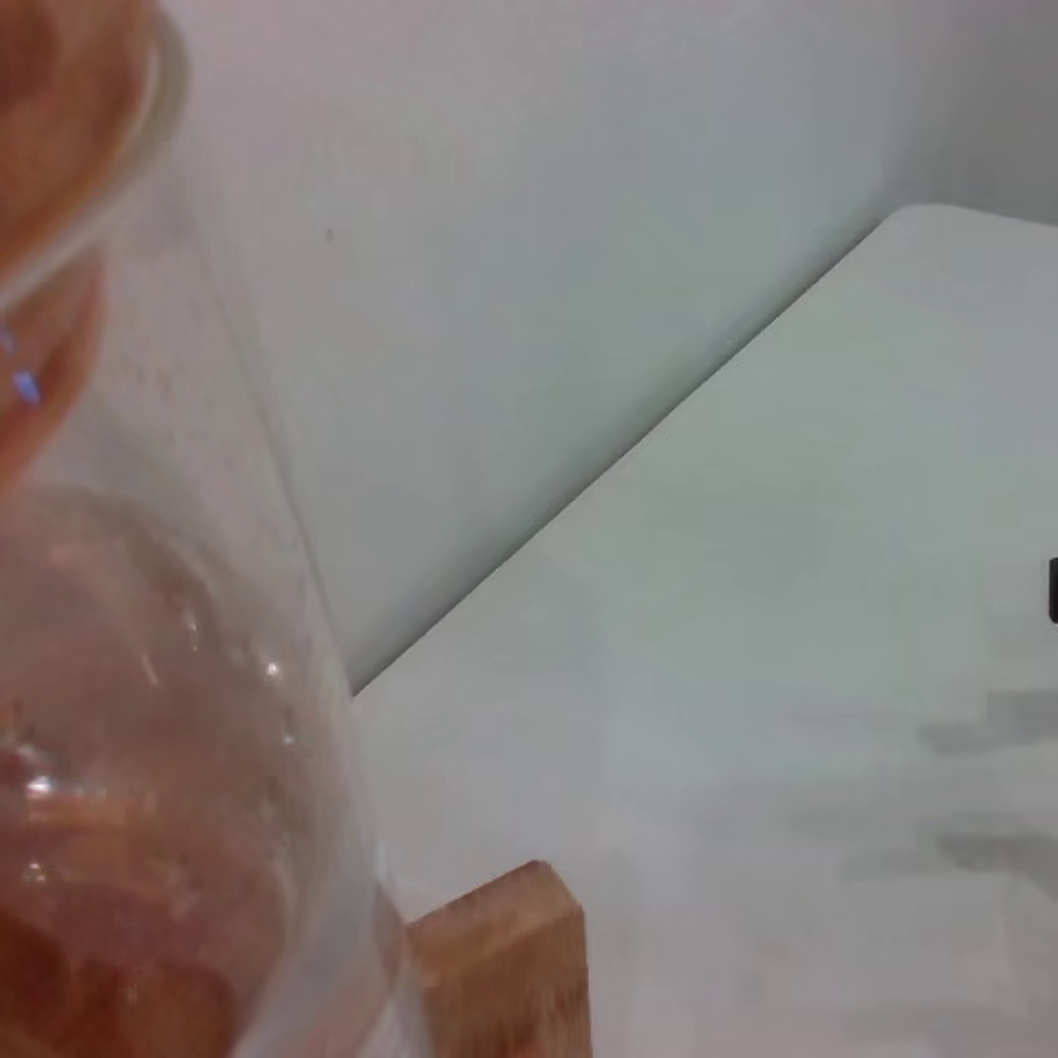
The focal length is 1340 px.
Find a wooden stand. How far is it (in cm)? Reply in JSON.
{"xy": [501, 953], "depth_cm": 24.3}
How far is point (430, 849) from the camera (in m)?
0.445
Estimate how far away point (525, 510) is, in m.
0.580
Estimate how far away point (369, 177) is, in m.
0.443
